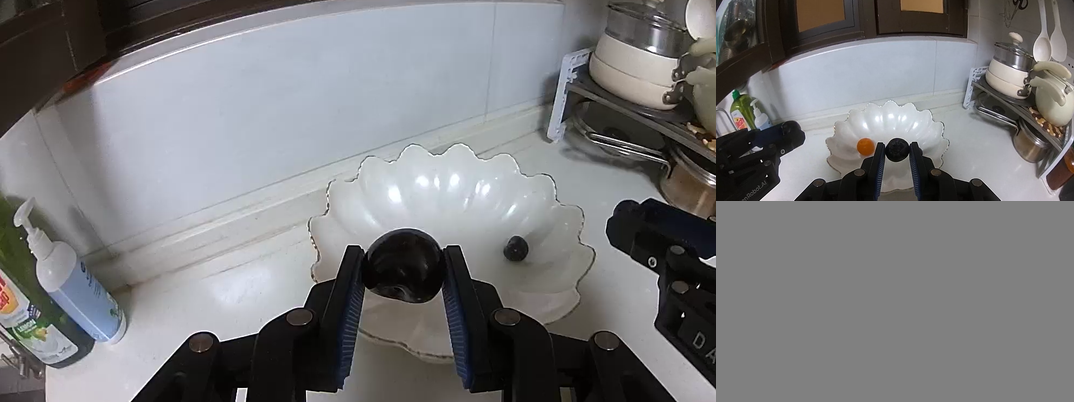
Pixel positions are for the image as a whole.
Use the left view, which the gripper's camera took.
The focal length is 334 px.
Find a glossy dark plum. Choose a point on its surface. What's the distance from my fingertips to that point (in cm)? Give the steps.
Where the fingertips would meet: pixel (401, 256), depth ≈ 13.1 cm
Glossy dark plum: pixel (404, 270), depth ≈ 10.6 cm
Forward = object depth - fingertip depth = 10.6 - 13.1 = -2.5 cm
Right of the fingertips ≈ 0.1 cm
Down from the fingertips ≈ -0.1 cm
Total distance = √(forward² + right² + down²) = √((-2.5)² + 0.1² + (-0.1)²) = 2.5 cm
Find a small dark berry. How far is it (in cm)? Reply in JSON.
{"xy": [515, 249], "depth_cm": 34.1}
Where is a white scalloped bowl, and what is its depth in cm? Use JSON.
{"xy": [450, 181], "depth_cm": 42.5}
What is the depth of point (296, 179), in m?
0.399
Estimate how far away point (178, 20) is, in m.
0.320
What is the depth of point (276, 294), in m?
0.328
